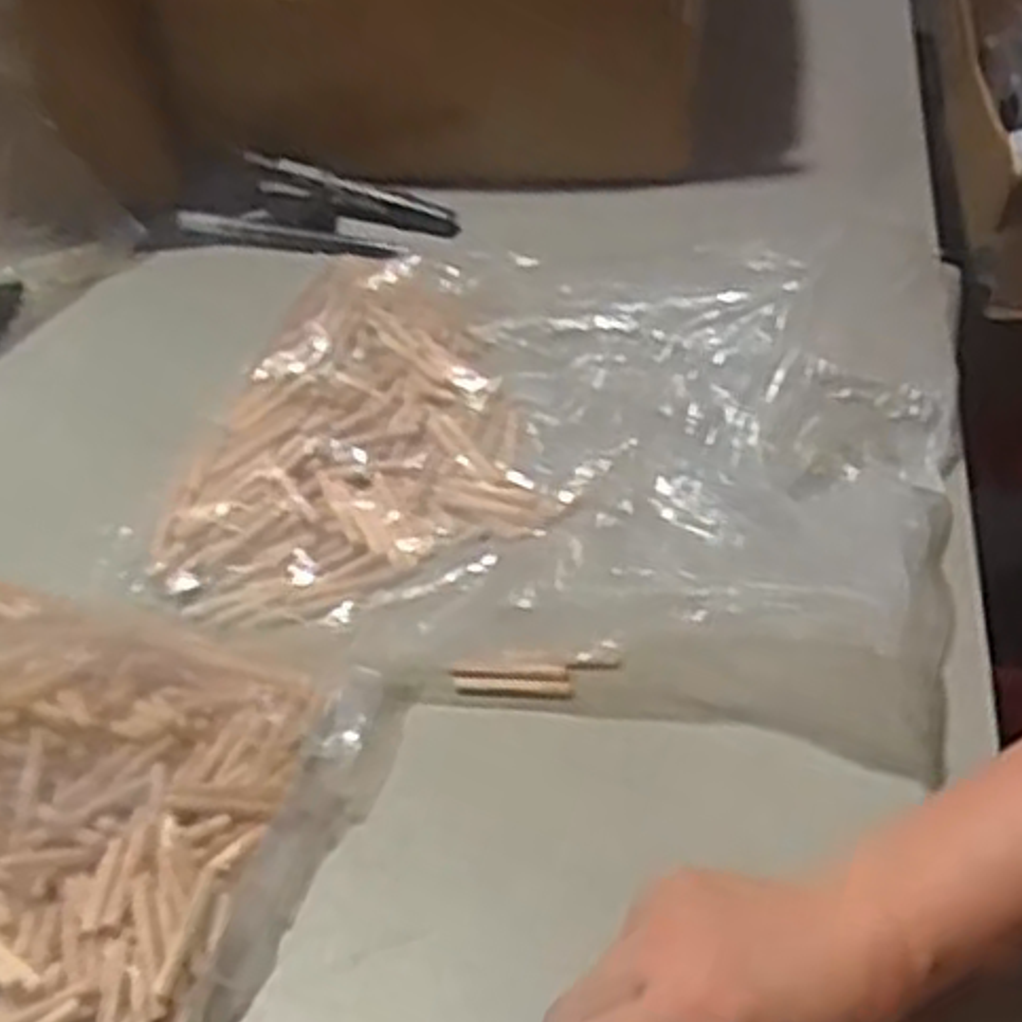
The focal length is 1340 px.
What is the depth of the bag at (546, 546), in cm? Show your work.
Edge pixels: (173, 489), (951, 634)
Actual size ≈ 36.0 cm
Size in the image = √((951 - 173)² + (634 - 489)²) = 791 px
Depth = focal length × actual size / size in the image = 1340 × 36.0 / 791 = 61.0 cm
